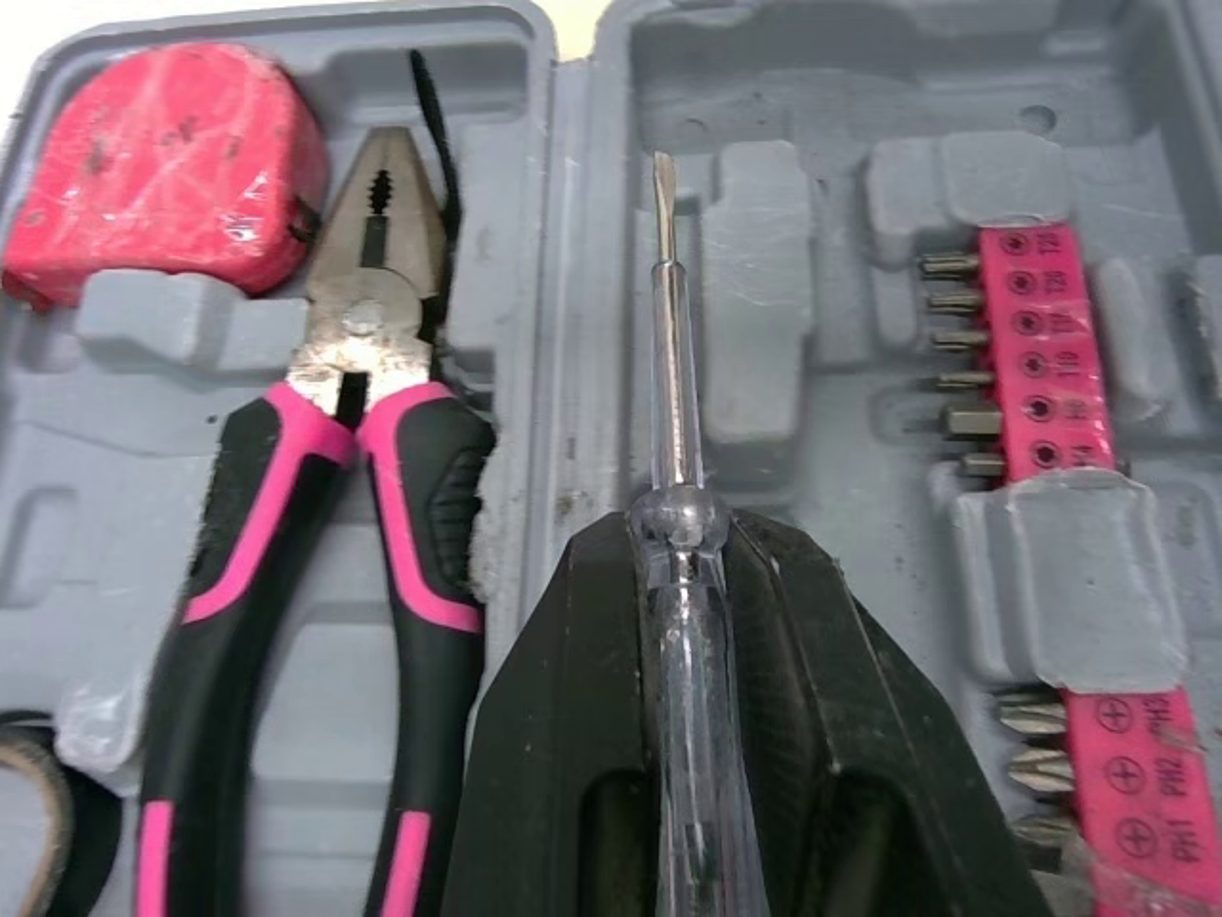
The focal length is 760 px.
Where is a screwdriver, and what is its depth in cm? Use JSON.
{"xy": [711, 874], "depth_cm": 7.5}
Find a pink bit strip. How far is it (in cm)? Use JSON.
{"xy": [379, 428], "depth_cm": 13.0}
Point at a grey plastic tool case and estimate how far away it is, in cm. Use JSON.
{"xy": [846, 134], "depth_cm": 15.5}
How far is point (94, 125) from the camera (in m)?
0.16
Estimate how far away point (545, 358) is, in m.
0.14
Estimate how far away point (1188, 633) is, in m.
0.12
